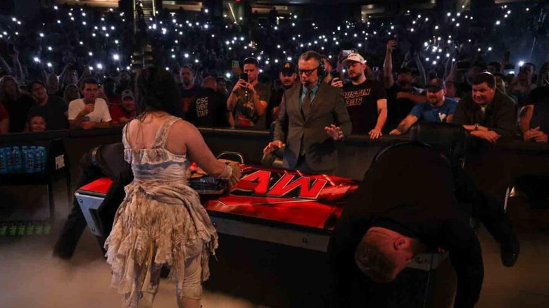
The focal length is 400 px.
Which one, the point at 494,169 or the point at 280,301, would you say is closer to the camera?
the point at 280,301

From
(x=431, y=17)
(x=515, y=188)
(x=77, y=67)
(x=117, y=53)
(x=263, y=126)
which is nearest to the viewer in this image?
(x=515, y=188)

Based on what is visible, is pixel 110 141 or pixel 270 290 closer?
pixel 270 290

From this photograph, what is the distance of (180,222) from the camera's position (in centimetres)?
226

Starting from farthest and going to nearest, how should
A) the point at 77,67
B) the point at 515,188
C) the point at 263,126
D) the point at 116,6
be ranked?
1. the point at 116,6
2. the point at 77,67
3. the point at 263,126
4. the point at 515,188

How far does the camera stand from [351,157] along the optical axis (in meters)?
4.21

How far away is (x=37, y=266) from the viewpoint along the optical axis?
3.59 m

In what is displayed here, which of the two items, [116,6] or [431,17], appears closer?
[431,17]

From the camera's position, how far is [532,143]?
139 inches

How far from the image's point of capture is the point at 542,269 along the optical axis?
10.9 feet

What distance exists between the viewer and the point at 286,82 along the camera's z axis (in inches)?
185

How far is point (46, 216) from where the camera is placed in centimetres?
472

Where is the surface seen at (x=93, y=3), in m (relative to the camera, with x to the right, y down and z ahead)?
(-10.57, -8.80, 23.62)

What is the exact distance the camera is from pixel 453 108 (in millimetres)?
4438

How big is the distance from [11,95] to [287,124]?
405 centimetres

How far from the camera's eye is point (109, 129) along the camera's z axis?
5.20m

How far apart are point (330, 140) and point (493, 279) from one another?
1.70 meters

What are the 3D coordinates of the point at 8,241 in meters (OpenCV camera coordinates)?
(-2.72, 0.89, 4.11)

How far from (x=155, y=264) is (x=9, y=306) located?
1.55 m

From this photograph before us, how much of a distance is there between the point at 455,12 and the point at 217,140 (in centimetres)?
2117

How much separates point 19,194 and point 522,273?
5.61 m

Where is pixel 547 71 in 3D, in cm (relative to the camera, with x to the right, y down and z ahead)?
(444, -134, 654)

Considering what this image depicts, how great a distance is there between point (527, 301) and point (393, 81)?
11.4ft
